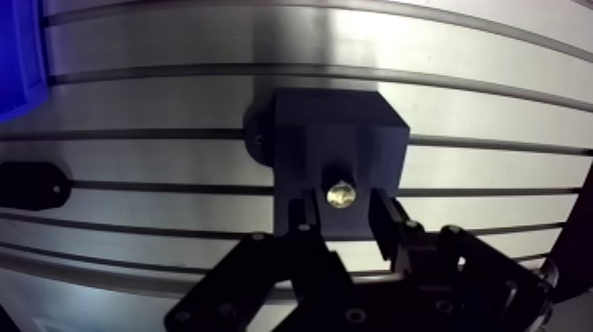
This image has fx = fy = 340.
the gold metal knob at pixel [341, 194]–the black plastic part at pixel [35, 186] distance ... 28 cm
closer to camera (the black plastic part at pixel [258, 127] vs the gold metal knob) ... the gold metal knob
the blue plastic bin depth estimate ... 19 cm
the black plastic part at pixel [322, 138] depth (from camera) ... 18 cm
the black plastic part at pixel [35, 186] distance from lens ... 26 cm
